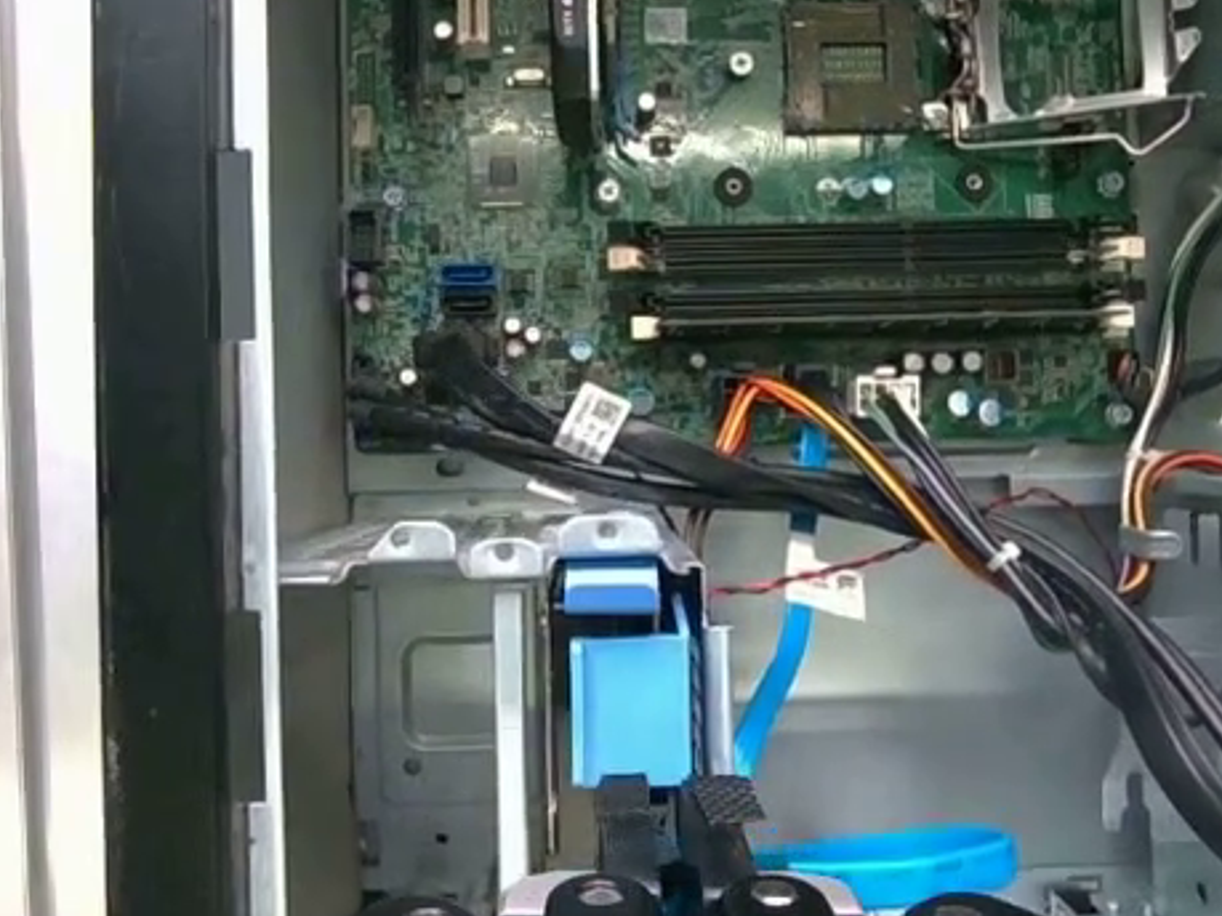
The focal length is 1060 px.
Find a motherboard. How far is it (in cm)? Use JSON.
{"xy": [669, 75], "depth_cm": 33.0}
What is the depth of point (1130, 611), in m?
0.263
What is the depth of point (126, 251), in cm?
16.9
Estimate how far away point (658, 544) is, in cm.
18.6
